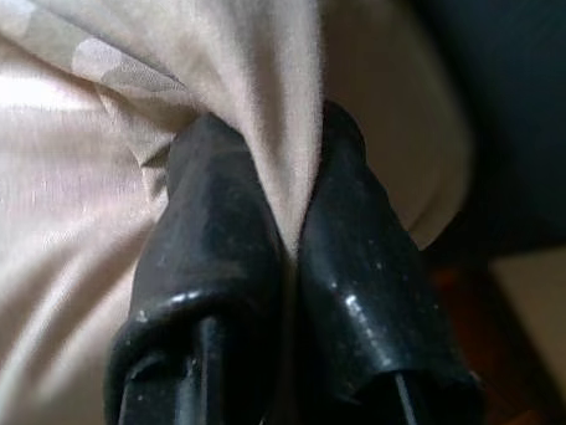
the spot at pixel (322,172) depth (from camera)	6cm
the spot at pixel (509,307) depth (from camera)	94cm
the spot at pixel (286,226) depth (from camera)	6cm
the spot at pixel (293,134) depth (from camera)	6cm
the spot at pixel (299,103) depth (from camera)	6cm
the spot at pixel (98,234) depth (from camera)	9cm
